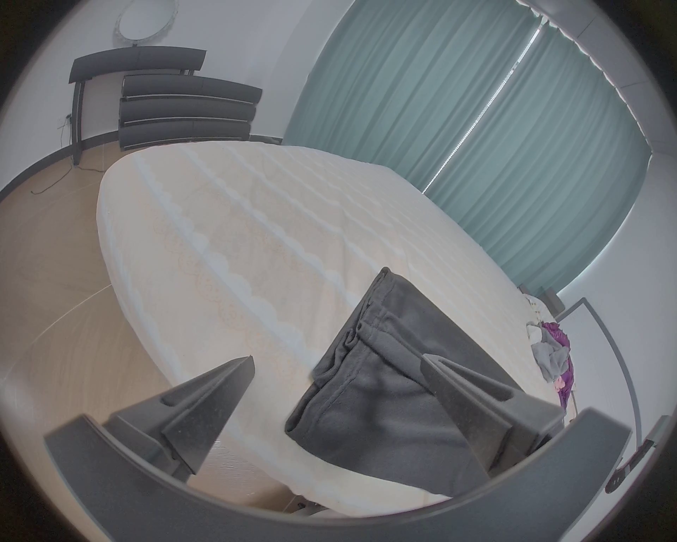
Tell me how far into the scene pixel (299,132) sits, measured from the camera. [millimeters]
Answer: 1715
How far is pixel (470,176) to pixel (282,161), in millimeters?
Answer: 1540
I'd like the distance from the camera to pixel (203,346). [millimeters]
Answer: 97
